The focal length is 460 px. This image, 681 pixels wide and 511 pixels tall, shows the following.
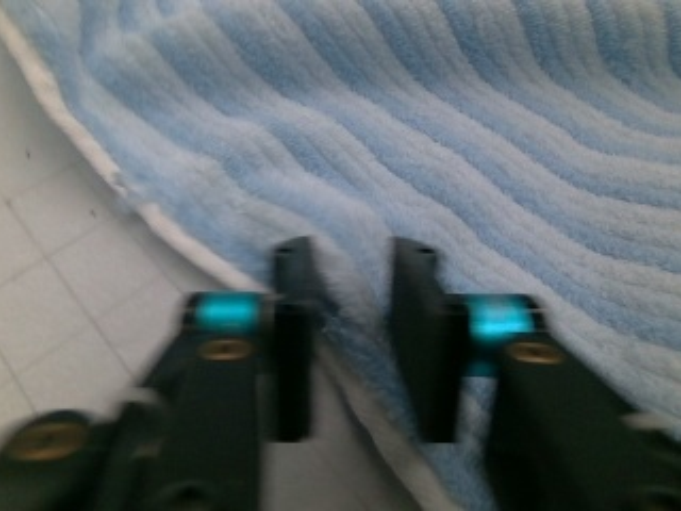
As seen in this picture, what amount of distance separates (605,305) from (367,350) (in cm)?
5.5

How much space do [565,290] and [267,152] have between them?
79 mm

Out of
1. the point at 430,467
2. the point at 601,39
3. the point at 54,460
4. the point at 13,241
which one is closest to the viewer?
the point at 54,460

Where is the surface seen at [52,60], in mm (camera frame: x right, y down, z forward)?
(-74, -50, 113)

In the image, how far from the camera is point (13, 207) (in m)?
0.120

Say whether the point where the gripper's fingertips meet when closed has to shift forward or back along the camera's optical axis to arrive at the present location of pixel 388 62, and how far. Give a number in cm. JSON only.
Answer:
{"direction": "forward", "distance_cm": 2.9}

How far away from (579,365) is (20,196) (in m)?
0.139

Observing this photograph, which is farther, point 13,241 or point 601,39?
point 601,39

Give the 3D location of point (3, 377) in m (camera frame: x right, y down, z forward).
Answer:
(-0.075, 0.027, 0.097)

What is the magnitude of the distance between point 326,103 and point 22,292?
9.6 cm

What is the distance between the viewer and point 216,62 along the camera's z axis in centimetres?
12.6

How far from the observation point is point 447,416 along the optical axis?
79 millimetres

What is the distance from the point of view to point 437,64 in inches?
5.71

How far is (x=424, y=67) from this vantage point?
144 millimetres

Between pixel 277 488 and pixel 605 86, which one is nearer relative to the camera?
pixel 277 488

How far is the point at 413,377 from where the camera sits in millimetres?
84

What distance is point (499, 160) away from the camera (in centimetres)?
13.5

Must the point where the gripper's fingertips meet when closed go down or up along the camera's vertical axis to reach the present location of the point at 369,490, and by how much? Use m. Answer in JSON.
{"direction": "down", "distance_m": 0.046}

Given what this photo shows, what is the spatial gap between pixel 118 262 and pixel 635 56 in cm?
17.4

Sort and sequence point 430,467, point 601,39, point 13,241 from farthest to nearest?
1. point 601,39
2. point 13,241
3. point 430,467

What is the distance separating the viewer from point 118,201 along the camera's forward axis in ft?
0.376

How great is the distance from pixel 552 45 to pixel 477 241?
81mm

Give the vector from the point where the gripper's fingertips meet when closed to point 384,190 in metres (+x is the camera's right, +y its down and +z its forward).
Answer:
(0.010, -0.019, 0.011)

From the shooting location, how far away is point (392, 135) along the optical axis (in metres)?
0.134

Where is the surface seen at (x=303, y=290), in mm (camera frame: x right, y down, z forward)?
(-6, 6, 77)

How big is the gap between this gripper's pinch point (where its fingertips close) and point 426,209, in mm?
26
